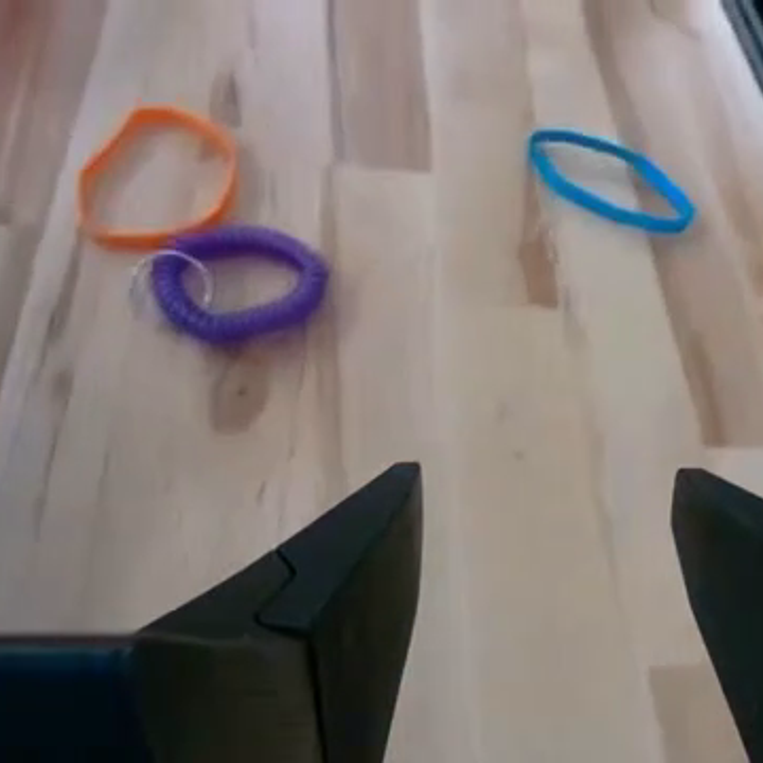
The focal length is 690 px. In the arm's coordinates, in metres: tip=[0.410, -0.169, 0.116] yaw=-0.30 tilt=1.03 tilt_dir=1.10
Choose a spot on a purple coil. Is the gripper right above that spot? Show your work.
Purple coil: pixel (223, 329)
Going straight down, the gripper lands at: (432, 670)
Gap right in the picture ≈ -0.073 m
Gap up in the picture ≈ 0.090 m
Picture right, in the arm's axes = (cos(yaw), sin(yaw)) = (cos(-0.30), sin(-0.30)) = (0.955, -0.296)
Picture up, in the arm's axes = (-sin(yaw), cos(yaw)) = (0.296, 0.955)
Move = gap right × picture right + gap up × picture up = -0.073 × (0.955, -0.296) + 0.090 × (0.296, 0.955) = (-0.043, 0.108) m
New position = tip + move = (0.410, -0.169) + (-0.043, 0.108) = (0.367, -0.061) m
Length of the move = √((-0.043)² + 0.108²) = 0.116 m
Lined up (within 0.02 m)? 0.116 ≥ 0.02, so no
